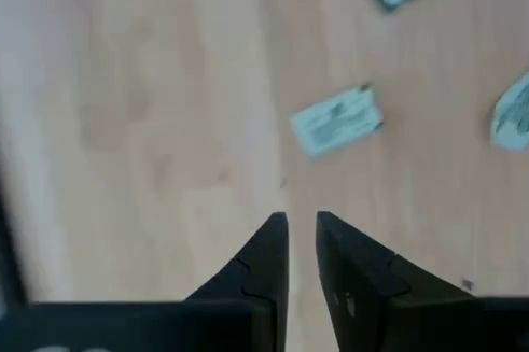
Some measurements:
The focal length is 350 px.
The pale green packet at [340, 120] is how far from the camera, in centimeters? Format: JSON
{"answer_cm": 25.0}
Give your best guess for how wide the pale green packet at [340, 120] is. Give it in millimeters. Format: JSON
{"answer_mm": 33}
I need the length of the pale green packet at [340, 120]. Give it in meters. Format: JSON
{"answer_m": 0.059}
